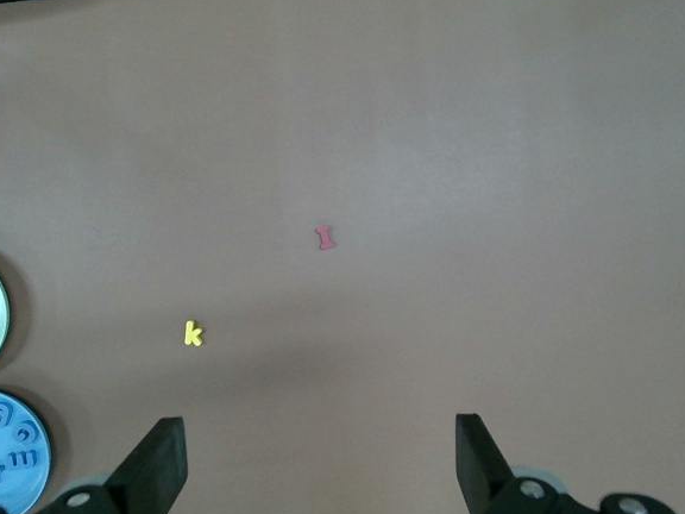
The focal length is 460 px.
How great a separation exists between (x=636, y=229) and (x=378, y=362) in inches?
15.76

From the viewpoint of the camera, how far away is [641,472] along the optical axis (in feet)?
2.108

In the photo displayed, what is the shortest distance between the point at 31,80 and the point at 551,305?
77.8 cm

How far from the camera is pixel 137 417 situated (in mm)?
658

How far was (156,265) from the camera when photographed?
0.643 m

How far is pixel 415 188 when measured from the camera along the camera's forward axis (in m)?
0.626

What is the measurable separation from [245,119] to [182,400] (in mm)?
402

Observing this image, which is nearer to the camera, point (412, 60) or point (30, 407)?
point (412, 60)

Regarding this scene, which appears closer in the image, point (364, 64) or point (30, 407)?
point (364, 64)

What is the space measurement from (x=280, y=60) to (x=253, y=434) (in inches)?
20.51

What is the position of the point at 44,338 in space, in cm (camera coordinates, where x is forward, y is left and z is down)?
(65.4, 42.1, 11.5)

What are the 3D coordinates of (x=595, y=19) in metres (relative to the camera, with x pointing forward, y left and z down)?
(0.602, -0.339, -0.318)

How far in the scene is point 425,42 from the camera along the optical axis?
0.612 m

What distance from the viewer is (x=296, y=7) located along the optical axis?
615mm

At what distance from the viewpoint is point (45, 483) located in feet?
2.182

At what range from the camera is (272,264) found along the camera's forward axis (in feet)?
2.094

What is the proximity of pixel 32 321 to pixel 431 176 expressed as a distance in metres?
0.594

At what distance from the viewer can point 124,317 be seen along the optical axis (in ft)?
2.129

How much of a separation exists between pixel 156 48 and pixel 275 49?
0.162m

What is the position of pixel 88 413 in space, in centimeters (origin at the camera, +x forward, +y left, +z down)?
(65.9, 36.2, 22.3)
